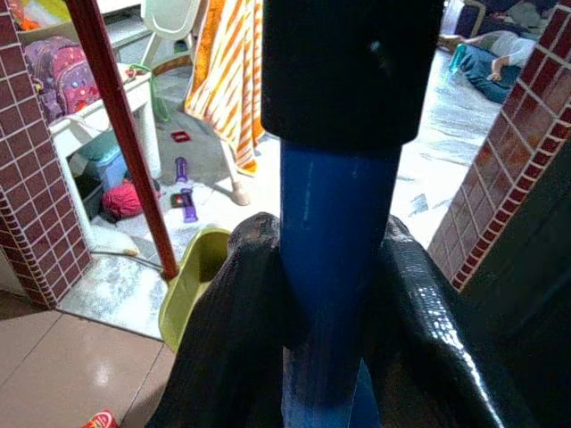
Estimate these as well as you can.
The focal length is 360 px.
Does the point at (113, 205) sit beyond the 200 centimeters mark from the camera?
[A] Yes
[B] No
B
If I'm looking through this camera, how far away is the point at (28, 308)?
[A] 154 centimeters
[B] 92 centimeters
B
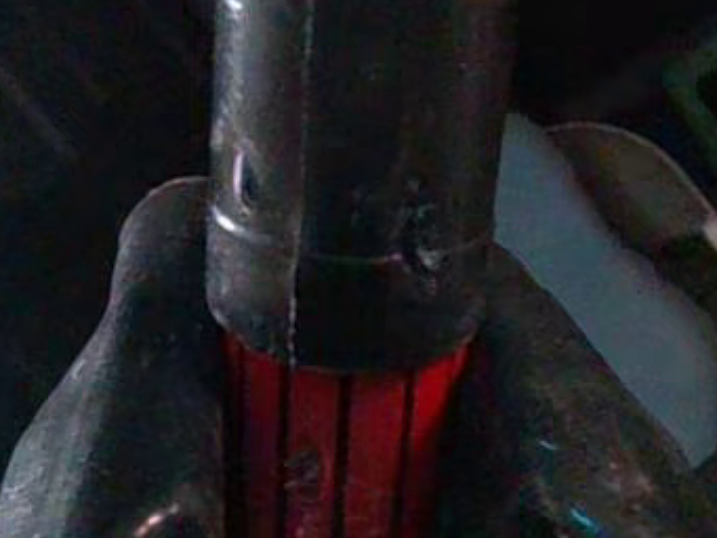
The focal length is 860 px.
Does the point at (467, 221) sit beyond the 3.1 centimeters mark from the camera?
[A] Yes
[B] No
A
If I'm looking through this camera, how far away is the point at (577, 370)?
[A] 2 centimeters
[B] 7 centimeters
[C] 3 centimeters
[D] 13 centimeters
B
